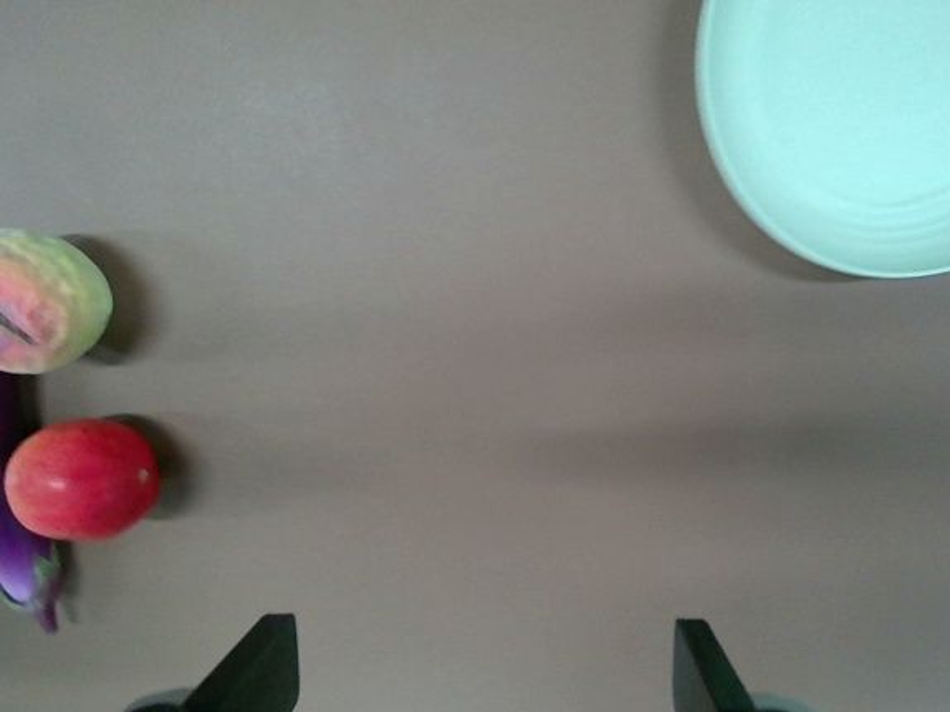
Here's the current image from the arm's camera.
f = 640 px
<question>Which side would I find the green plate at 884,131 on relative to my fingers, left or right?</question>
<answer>right</answer>
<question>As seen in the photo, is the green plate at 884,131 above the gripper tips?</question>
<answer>yes</answer>
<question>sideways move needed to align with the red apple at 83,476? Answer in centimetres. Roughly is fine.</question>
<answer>left 26 centimeters</answer>
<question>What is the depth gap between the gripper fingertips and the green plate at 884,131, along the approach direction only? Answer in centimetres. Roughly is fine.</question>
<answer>roughly 20 centimeters</answer>
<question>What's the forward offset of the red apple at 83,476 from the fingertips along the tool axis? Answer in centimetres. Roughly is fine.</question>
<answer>roughly 22 centimeters</answer>
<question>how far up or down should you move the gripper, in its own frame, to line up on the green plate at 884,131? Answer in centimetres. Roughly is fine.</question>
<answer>up 18 centimeters</answer>
